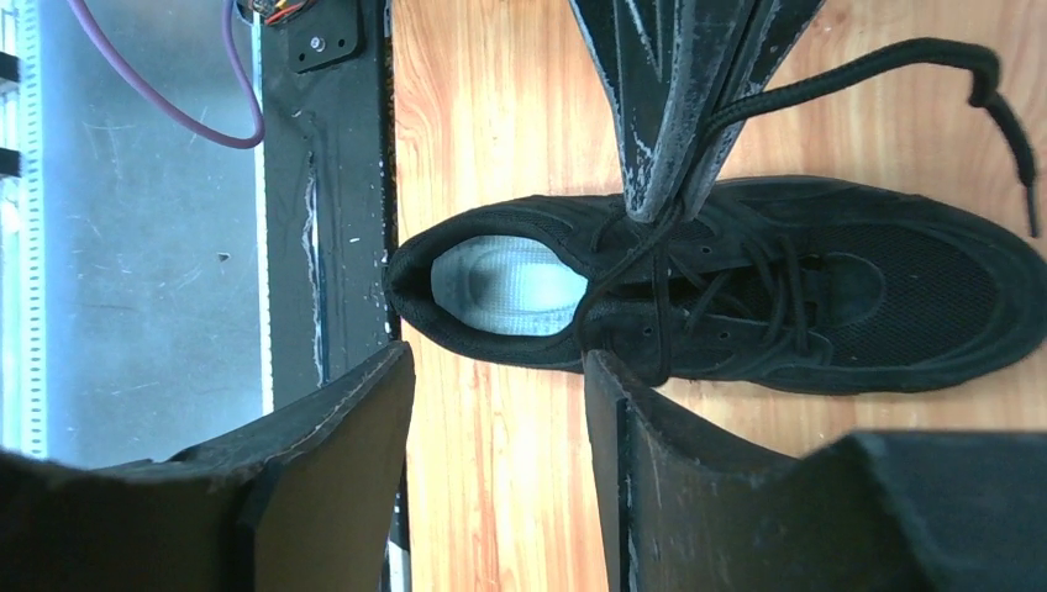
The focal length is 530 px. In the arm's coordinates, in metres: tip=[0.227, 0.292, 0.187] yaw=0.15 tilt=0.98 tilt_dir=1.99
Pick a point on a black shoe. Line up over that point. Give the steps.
Black shoe: pixel (848, 289)
Spot straight below the gripper: (572, 344)
Error right in the image ≈ 0.102 m
Error up in the image ≈ 0.021 m
Image right, in the arm's axes = (cos(yaw), sin(yaw)) = (cos(0.15), sin(0.15)) = (0.989, 0.149)
Image up, in the arm's axes = (-sin(yaw), cos(yaw)) = (-0.149, 0.989)
Move = error right * image right + error up * image up = 0.102 * (0.989, 0.149) + 0.021 * (-0.149, 0.989) = (0.098, 0.036) m
New position = tip + move = (0.227, 0.292) + (0.098, 0.036) = (0.325, 0.328) m
Length of the move = sqrt(0.098^2 + 0.036^2) = 0.104 m
Lined up already (within 0.02 m)? 0.104 >= 0.02, so no
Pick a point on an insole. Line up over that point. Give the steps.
Insole: pixel (506, 286)
Spot straight below the gripper: (572, 344)
Error right in the image ≈ -0.052 m
Error up in the image ≈ 0.028 m
Image right, in the arm's axes = (cos(yaw), sin(yaw)) = (cos(0.15), sin(0.15)) = (0.989, 0.149)
Image up, in the arm's axes = (-sin(yaw), cos(yaw)) = (-0.149, 0.989)
Move = error right * image right + error up * image up = -0.052 * (0.989, 0.149) + 0.028 * (-0.149, 0.989) = (-0.056, 0.020) m
New position = tip + move = (0.227, 0.292) + (-0.056, 0.020) = (0.171, 0.312) m
Length of the move = sqrt((-0.056)^2 + 0.020^2) = 0.059 m
Lined up already (within 0.02 m)? 0.059 >= 0.02, so no
